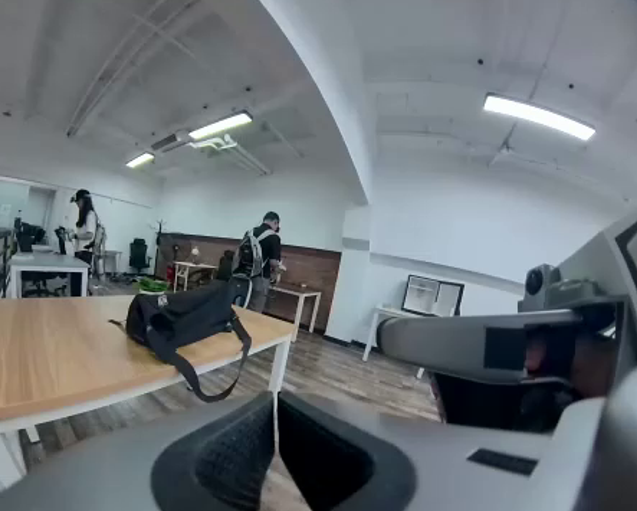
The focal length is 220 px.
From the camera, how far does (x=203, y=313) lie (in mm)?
644

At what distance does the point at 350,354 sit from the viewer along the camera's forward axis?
9.335ft

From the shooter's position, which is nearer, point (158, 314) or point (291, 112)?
point (158, 314)

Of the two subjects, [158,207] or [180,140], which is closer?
[180,140]

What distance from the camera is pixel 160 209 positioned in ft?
16.396

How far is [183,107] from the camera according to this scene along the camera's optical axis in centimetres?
285.8

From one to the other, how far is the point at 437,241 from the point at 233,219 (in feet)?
11.897

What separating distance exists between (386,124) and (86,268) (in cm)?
408.9

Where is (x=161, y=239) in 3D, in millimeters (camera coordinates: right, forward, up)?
(-3959, 4676, 528)

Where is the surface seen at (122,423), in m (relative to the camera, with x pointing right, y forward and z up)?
(-1.085, 0.687, -0.953)

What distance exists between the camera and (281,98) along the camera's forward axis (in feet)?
9.002

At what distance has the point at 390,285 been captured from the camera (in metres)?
3.197

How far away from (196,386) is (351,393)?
5.816 ft

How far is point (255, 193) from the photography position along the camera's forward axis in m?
4.110

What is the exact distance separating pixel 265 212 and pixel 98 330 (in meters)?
3.742

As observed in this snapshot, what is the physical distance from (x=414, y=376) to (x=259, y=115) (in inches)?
169.46

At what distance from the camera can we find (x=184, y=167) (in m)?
4.590

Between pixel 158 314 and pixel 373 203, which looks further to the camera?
pixel 373 203

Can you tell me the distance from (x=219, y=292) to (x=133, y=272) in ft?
18.798

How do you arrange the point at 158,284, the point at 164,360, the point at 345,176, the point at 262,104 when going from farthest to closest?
the point at 262,104 → the point at 345,176 → the point at 158,284 → the point at 164,360

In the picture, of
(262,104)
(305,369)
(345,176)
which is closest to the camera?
(305,369)

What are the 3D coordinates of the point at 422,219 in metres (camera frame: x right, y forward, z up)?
(1.489, 3.117, 0.532)

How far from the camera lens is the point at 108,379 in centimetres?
26.8
